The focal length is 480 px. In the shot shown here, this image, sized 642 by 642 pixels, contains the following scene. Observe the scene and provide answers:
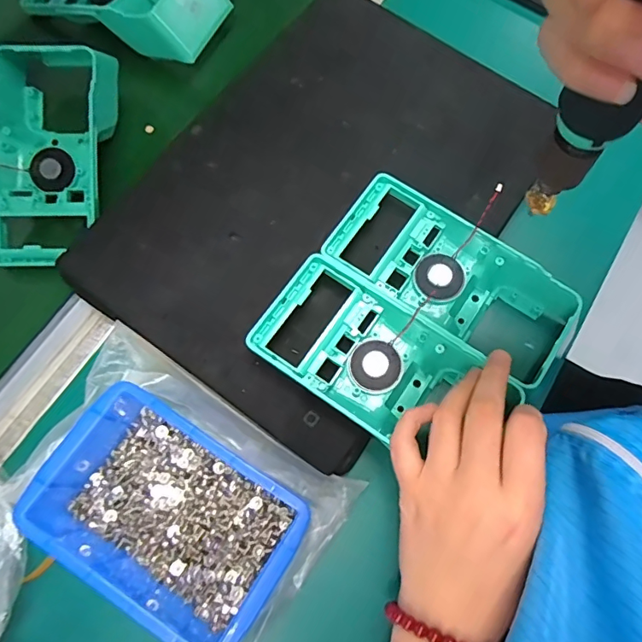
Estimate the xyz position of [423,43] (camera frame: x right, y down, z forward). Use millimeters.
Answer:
(88, -235, 402)

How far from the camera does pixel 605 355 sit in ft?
1.679

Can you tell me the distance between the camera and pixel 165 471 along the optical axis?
1.068 feet

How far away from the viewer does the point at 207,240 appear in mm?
359

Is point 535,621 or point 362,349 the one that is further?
point 362,349

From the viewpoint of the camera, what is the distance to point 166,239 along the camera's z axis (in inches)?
14.18

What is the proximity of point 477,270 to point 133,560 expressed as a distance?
0.298 m

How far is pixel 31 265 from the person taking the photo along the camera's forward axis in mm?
383

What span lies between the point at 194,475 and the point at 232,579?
70mm

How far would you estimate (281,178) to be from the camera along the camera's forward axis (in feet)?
1.217

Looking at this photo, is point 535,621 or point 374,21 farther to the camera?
point 374,21

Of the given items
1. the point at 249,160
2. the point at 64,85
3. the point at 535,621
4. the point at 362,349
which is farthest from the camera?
the point at 64,85

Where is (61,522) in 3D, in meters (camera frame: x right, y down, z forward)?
(-0.161, 0.126, 0.308)

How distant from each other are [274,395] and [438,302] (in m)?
0.130

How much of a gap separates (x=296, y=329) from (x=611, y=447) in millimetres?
203

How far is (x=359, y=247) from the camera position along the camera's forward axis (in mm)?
347

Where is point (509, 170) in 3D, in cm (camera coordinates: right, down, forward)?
(13.7, -10.9, 33.8)

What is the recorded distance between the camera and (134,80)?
0.445 metres

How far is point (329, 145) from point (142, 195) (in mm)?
149

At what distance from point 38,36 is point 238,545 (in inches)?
19.54

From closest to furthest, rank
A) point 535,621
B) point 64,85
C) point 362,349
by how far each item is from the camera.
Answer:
point 535,621 → point 362,349 → point 64,85

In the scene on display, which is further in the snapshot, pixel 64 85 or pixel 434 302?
pixel 64 85

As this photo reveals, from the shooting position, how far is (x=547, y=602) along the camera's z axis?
202mm
